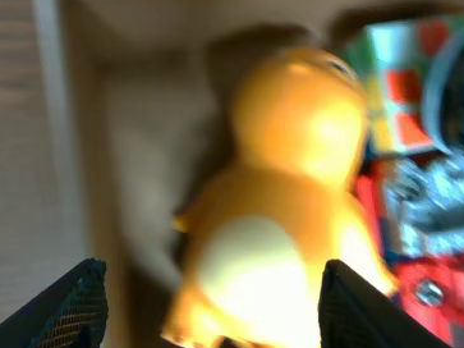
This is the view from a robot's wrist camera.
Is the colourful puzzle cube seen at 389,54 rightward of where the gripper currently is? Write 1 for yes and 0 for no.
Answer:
1
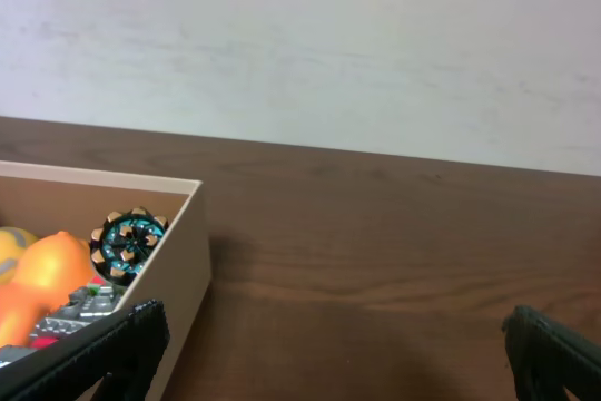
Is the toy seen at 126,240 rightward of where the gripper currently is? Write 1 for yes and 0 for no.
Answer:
0
